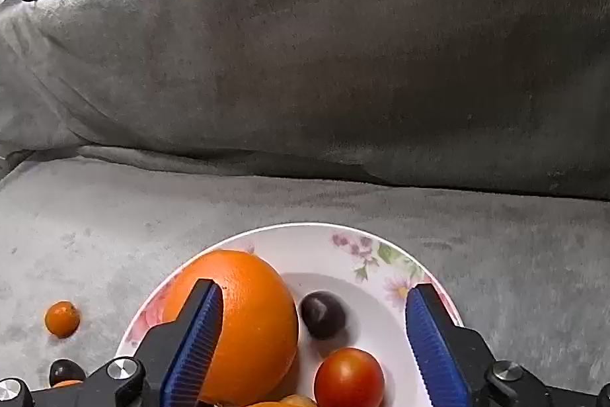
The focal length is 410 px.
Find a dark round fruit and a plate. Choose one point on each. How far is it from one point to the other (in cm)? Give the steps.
Dark round fruit: pixel (320, 311), depth ≈ 19.5 cm
Plate: pixel (365, 269), depth ≈ 20.6 cm
Offset in the image plane ≈ 3.0 cm
Depth offset = 20.6 − 19.5 = 1.1 cm
Straight-line distance = √(offset in the image plane² + depth offset²) = √(3.0² + 1.1²) = 3.2 cm
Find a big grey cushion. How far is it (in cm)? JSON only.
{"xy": [559, 30], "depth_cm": 16.1}
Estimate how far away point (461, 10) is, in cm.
17.4
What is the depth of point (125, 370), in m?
0.074
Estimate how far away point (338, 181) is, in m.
0.289
